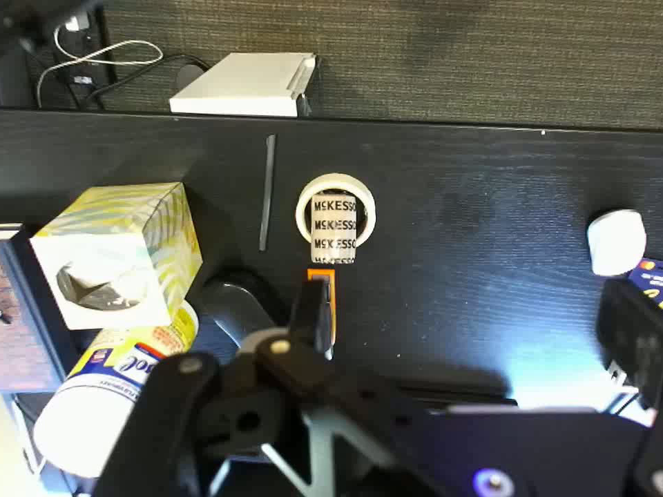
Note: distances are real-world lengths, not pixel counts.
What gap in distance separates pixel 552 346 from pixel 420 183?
0.325 meters

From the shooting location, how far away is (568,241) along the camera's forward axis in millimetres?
627

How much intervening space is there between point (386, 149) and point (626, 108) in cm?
98.0

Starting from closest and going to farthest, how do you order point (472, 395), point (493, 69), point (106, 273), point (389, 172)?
point (106, 273) → point (389, 172) → point (472, 395) → point (493, 69)

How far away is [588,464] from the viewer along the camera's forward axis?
0.263 feet

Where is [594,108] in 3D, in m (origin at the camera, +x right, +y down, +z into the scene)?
(0.671, -0.357, 1.245)

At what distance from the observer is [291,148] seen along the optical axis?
59.2 centimetres

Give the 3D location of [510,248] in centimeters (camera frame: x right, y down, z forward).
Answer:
(23.0, -0.1, 63.7)

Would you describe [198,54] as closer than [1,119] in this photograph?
No

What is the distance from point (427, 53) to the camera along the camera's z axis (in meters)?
1.216

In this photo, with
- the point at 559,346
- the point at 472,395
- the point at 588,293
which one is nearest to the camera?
the point at 588,293

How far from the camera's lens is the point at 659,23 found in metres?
1.154

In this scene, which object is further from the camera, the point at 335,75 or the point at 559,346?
the point at 335,75

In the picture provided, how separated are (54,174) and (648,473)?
68.4cm

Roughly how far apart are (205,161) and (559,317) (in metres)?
0.511

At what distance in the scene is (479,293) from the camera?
26.55 inches

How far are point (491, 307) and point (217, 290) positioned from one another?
1.199 feet

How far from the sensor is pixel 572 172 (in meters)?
0.582

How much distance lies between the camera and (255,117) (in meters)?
0.586

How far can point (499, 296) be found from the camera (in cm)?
67.5

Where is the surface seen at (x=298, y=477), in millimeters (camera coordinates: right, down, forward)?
(-7, 48, 107)

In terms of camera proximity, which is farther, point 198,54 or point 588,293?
point 198,54

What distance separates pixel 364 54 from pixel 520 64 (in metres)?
0.381
